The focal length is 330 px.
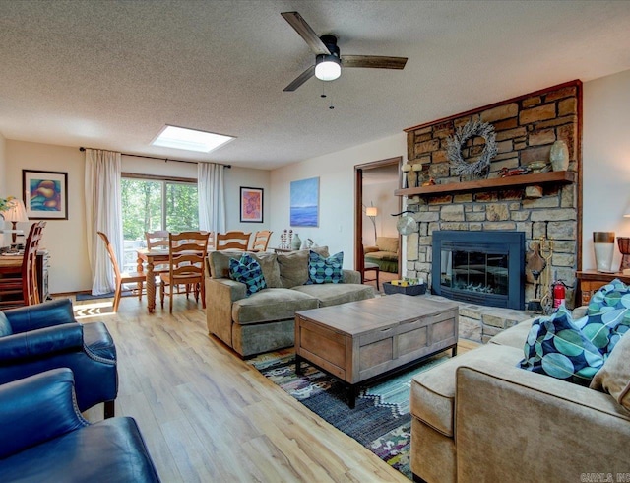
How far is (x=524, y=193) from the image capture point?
3.39m

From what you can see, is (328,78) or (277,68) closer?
(328,78)

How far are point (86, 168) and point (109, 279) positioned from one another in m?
1.92

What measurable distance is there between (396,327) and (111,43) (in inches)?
113

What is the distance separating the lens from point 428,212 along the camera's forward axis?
4.27 meters

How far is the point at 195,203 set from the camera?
6734 millimetres

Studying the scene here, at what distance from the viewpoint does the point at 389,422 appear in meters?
1.94

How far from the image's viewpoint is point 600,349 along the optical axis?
132 cm

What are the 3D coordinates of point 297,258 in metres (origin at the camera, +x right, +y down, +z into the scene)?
(-0.20, 0.20, 3.83)

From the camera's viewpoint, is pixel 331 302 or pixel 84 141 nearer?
pixel 331 302

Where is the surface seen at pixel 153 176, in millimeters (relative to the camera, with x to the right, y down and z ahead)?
(-3077, -1225, 6215)

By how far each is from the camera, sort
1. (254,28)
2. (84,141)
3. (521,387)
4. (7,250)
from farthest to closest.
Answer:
(84,141), (7,250), (254,28), (521,387)

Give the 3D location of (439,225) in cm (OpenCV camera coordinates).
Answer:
(158, -21, 415)

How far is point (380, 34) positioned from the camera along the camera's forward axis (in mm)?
2285

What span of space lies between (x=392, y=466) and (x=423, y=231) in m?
3.20

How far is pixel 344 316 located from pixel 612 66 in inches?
122

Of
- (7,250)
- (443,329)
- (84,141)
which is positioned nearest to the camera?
(443,329)

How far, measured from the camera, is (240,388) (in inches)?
91.7

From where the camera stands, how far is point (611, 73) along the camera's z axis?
291cm

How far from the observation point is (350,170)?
5.55m

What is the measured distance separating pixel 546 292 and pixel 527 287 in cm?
19

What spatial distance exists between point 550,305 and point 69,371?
3.71 m

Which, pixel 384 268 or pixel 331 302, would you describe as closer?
pixel 331 302
